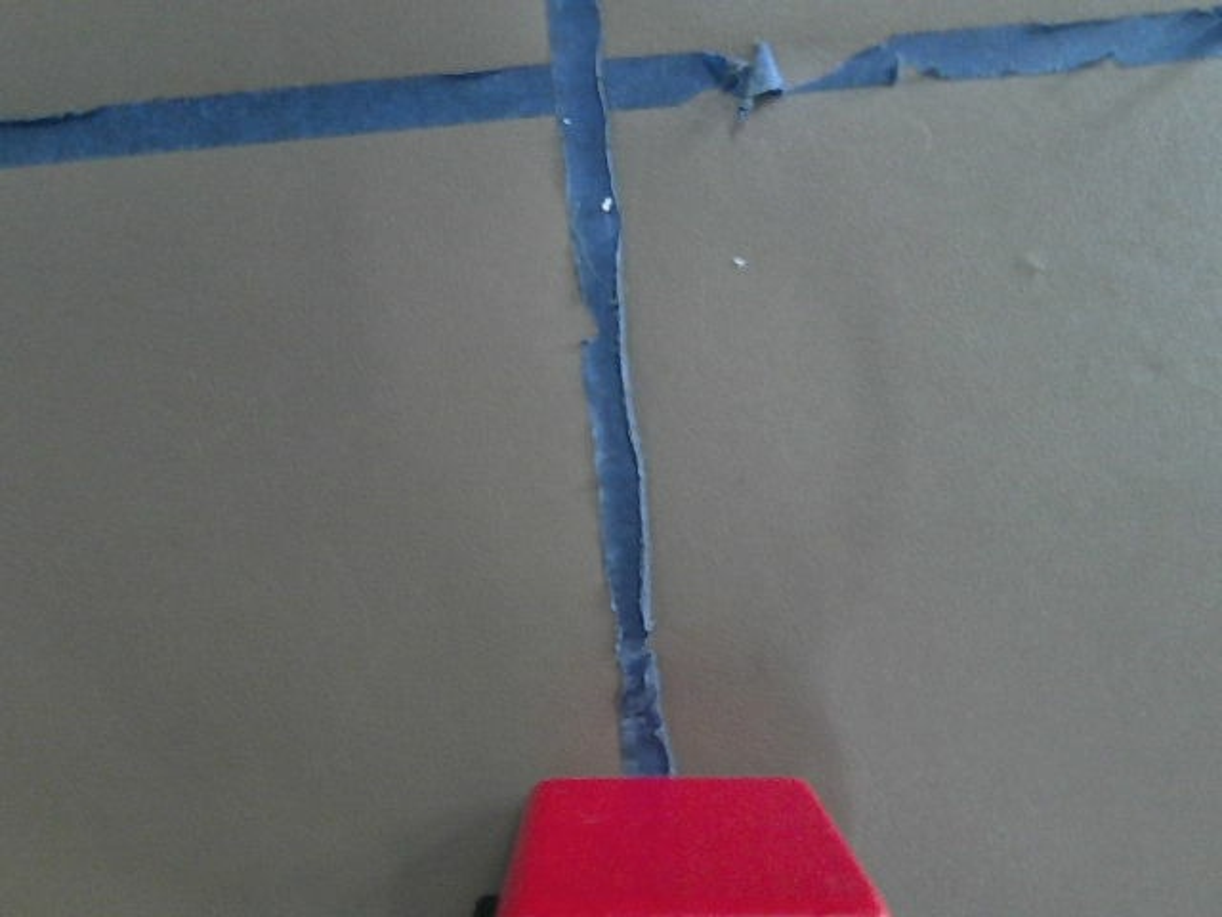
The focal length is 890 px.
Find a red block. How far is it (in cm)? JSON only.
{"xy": [638, 845], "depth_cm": 12.9}
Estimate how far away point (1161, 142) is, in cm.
16.9
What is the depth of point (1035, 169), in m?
0.17
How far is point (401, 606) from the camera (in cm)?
16.1
